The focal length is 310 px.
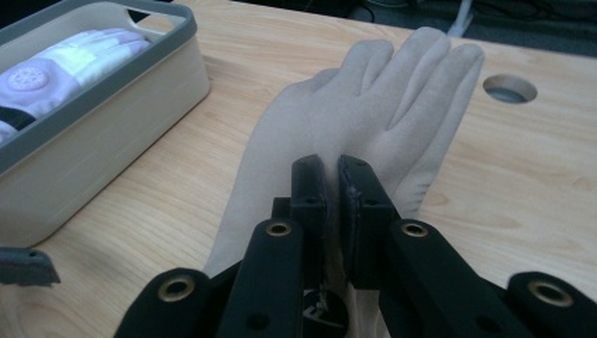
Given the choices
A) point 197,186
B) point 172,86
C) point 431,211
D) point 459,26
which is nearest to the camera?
point 431,211

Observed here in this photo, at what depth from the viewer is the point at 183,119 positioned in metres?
0.336

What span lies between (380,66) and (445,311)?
0.104 metres

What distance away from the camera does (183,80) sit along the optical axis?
314mm

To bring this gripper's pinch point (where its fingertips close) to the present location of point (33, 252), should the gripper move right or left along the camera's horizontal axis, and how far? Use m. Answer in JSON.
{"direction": "left", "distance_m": 0.156}

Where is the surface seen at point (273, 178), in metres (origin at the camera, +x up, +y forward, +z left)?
(-0.003, 0.101, 0.008)

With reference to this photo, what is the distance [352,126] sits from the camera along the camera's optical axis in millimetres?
101

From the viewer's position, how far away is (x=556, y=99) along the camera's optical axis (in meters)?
0.301

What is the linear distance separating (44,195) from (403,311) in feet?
0.914

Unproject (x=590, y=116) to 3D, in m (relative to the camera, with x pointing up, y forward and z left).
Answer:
(0.049, 0.283, -0.272)

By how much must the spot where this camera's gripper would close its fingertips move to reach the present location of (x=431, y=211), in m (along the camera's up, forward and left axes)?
(-0.027, 0.125, -0.095)

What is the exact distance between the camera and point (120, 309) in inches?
8.40

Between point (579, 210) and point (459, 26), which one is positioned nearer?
point (579, 210)

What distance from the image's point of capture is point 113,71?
0.804 feet

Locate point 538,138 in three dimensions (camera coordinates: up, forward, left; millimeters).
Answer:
(27, 272, -216)

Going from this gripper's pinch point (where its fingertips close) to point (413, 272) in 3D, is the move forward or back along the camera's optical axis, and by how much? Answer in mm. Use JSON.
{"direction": "back", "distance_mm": 54}

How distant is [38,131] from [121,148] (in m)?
0.071

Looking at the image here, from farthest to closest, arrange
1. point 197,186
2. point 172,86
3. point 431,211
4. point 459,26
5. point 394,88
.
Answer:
point 459,26, point 172,86, point 197,186, point 431,211, point 394,88

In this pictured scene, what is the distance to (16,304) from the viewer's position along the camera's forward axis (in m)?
0.223

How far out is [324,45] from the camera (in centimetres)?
40.2

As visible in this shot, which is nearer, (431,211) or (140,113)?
(431,211)

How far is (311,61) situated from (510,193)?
0.259m

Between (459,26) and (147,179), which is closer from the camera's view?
(147,179)

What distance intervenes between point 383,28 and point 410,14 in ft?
4.755

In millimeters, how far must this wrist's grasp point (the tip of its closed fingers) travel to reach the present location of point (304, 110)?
28

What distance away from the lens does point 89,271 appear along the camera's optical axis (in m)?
0.234

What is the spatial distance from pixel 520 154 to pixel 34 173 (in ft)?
1.274
